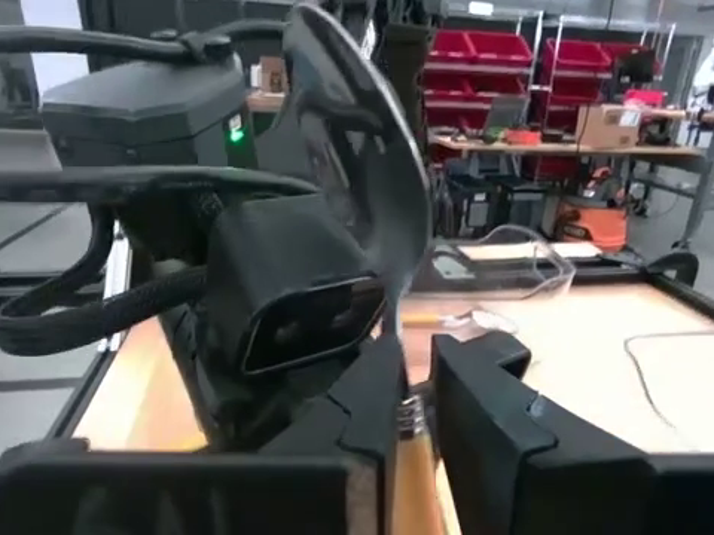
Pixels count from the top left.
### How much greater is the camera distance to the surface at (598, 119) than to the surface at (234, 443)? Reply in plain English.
The surface at (598, 119) is more remote from the camera than the surface at (234, 443) by 2.64 m.

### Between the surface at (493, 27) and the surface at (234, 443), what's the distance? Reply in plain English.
The surface at (493, 27) and the surface at (234, 443) sit about 4.65 m from each other.

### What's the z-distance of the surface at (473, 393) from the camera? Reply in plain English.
Relative to the camera, the surface at (473, 393) sits at a depth of 0.08 m.

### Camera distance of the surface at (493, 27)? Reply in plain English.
In camera coordinates, the surface at (493, 27) has a depth of 4.09 m.

